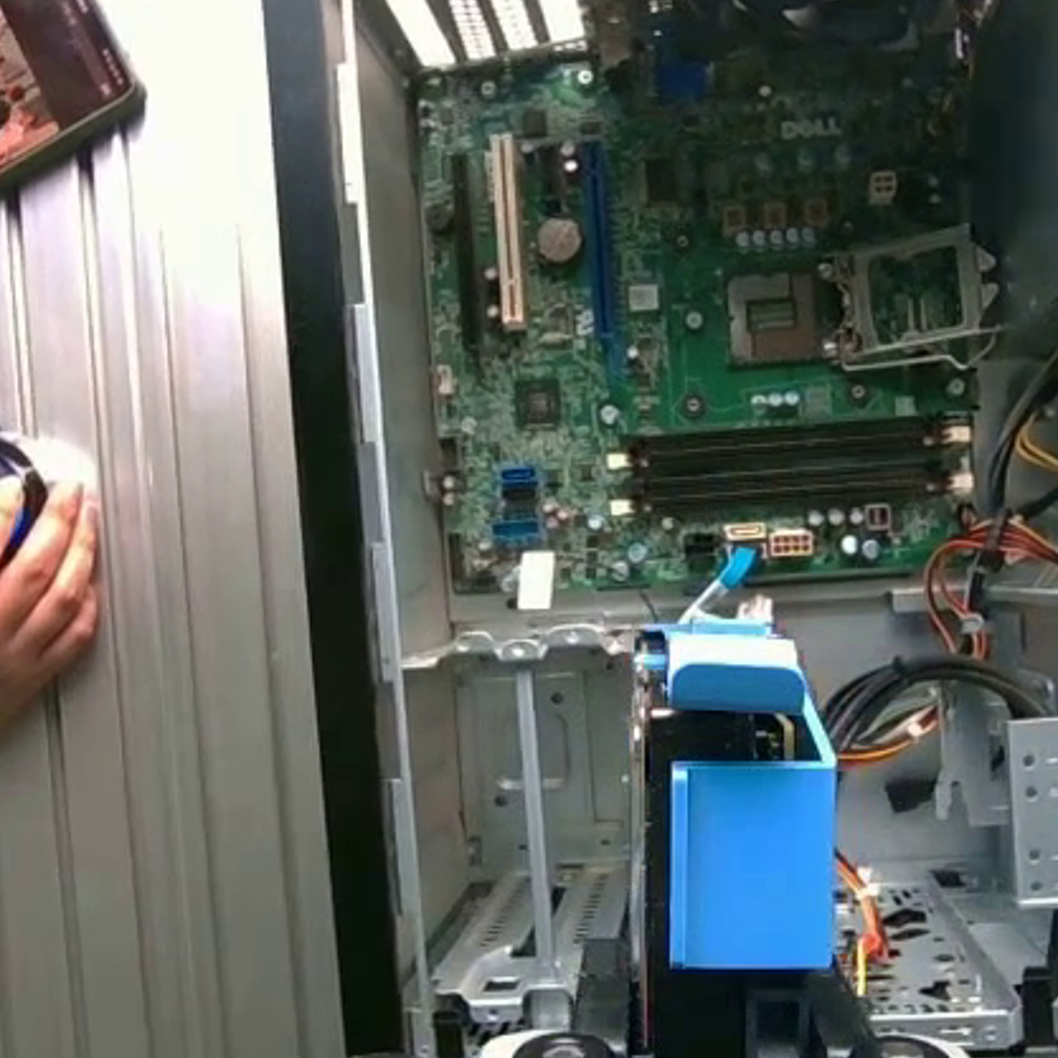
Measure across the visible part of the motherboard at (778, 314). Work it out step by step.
True span ≈ 24.9 cm
Endpoints: (432, 331), (987, 305)
Apparent span = √((987 − 432)² + (331 − 305)²) = 556 px
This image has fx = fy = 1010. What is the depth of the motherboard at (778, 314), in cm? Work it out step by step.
Depth = focal length × true span / apparent span = 1010 × 24.9 / 556 = 45.2 cm
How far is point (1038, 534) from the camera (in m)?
0.462
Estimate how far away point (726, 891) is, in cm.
11.9
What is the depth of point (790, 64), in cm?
45.0
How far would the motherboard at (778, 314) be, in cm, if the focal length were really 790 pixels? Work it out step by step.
Depth = focal length × true span / apparent span = 790 × 24.9 / 556 = 35.4 cm
